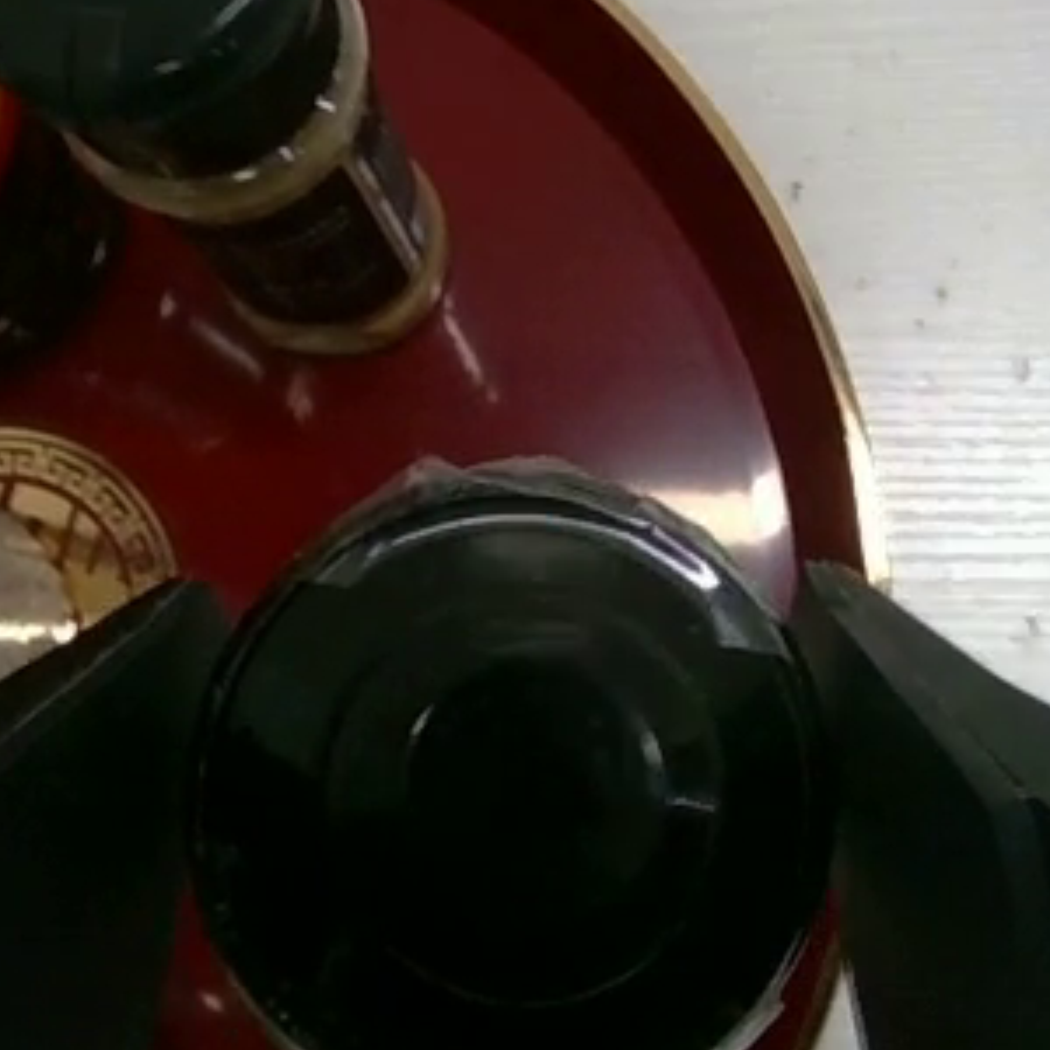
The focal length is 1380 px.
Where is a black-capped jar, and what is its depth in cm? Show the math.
Position in the image: (512, 782)
Edges: (282, 578), (750, 1046)
Apparent size = √((750 - 282)² + (1046 - 578)²) = 662 px
Real size ≈ 5.5 cm
Depth = focal length × real size / apparent size = 1380 × 5.5 / 662 = 11.5 cm
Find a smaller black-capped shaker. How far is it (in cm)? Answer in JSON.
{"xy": [180, 12], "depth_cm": 14.3}
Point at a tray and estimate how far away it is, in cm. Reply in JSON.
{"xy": [792, 309], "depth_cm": 21.8}
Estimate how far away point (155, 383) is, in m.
0.25
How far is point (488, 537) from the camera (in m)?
0.12
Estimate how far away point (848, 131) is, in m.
0.25
